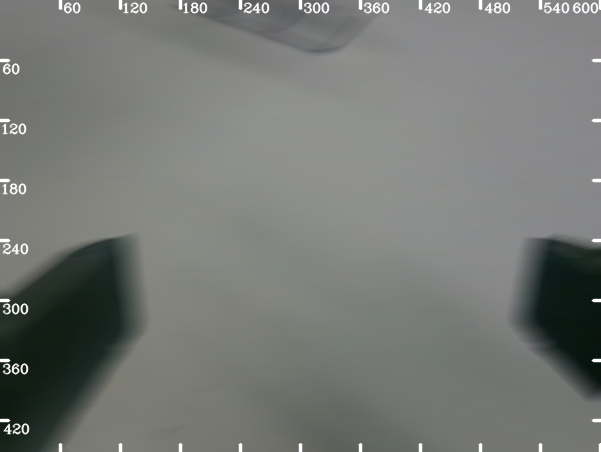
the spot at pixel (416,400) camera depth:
14.0 cm
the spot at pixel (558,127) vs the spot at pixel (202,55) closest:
The spot at pixel (558,127)
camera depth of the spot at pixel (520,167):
20.2 cm
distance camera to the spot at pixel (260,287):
16.4 cm
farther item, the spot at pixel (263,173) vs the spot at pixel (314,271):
The spot at pixel (263,173)
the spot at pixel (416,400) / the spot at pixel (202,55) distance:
22.9 cm
